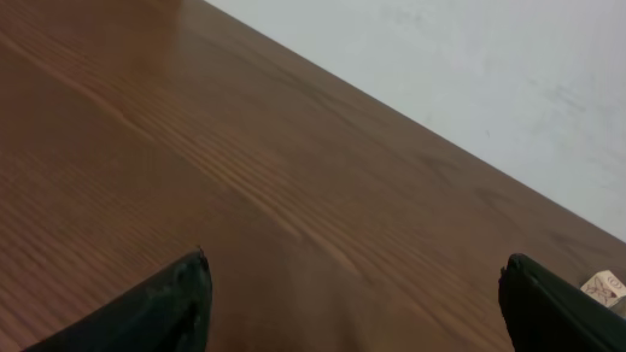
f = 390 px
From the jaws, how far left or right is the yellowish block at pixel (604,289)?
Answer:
right: 26.8 cm
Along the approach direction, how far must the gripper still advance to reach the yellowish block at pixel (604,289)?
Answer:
around 23.2 cm
